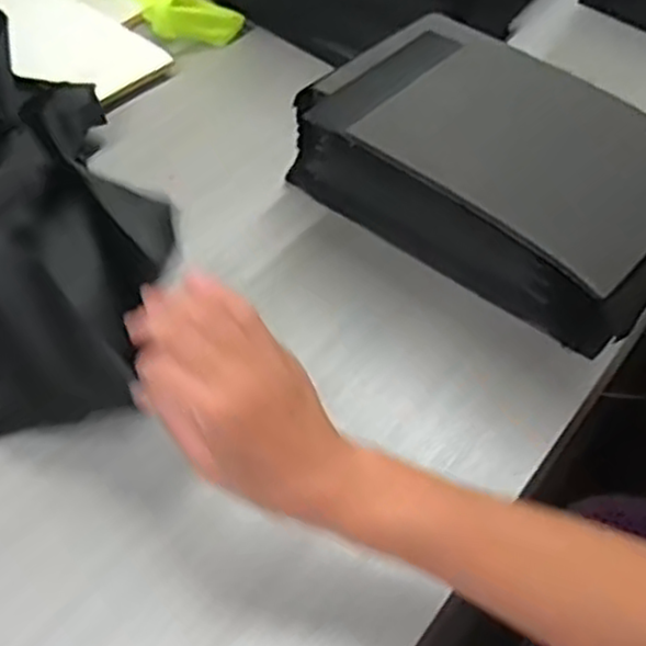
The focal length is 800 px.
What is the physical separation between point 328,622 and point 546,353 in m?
0.261

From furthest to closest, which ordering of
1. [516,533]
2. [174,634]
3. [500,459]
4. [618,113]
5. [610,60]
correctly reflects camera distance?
[610,60]
[618,113]
[500,459]
[174,634]
[516,533]

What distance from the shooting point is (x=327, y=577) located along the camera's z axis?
481mm

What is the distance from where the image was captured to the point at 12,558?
490mm

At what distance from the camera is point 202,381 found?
40.6cm

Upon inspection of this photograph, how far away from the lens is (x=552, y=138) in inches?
22.48

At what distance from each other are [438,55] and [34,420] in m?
0.417

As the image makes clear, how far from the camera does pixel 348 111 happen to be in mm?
597

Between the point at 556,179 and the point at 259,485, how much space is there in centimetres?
29.5

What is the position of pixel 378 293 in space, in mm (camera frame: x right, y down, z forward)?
(45, -23, 645)

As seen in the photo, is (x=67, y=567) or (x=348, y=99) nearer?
(x=67, y=567)

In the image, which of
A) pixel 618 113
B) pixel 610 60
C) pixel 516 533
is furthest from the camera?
pixel 610 60

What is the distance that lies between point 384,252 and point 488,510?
0.295 metres

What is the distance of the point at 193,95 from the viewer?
2.520 ft

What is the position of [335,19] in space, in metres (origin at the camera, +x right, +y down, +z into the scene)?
(0.011, -0.290, 0.783)

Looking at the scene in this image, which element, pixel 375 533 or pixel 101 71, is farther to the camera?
pixel 101 71

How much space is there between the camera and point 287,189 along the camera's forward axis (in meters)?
0.705

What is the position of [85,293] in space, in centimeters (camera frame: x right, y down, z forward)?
(-13.6, -1.6, 45.4)

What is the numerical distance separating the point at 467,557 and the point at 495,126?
1.034ft

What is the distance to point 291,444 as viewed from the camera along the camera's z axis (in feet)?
1.352

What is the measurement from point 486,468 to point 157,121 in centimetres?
43.7

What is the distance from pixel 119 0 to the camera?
89.1cm
